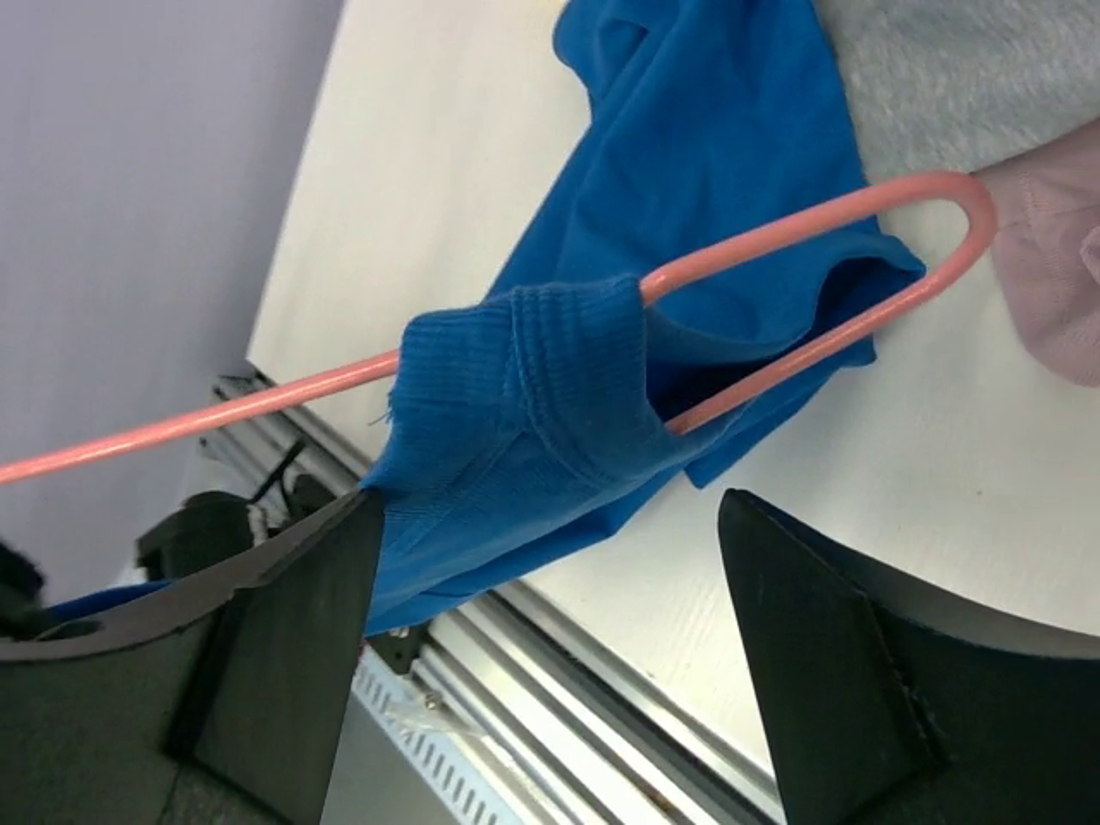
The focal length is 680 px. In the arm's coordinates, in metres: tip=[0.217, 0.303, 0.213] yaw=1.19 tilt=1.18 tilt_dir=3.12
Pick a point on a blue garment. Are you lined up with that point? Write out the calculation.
Blue garment: pixel (533, 396)
Where the gripper would land if lowered straight down: (586, 509)
Gap right in the picture ≈ 0.014 m, after correcting for the viewing angle (in raw pixels, the point is left of the landing spot)
Gap up in the picture ≈ 0.021 m
Picture right, in the arm's axes = (cos(yaw), sin(yaw)) = (cos(1.19), sin(1.19)) = (0.372, 0.928)
Picture up, in the arm's axes = (-sin(yaw), cos(yaw)) = (-0.928, 0.372)
Move = gap right · picture right + gap up · picture up = 0.014 · (0.372, 0.928) + 0.021 · (-0.928, 0.372) = (-0.014, 0.021) m
Target = tip + move = (0.217, 0.303) + (-0.014, 0.021) = (0.203, 0.324) m
Distance to move = √((-0.014)² + 0.021²) = 0.025 m
Lined up (within 0.02 m)? 0.025 ≥ 0.02, so no
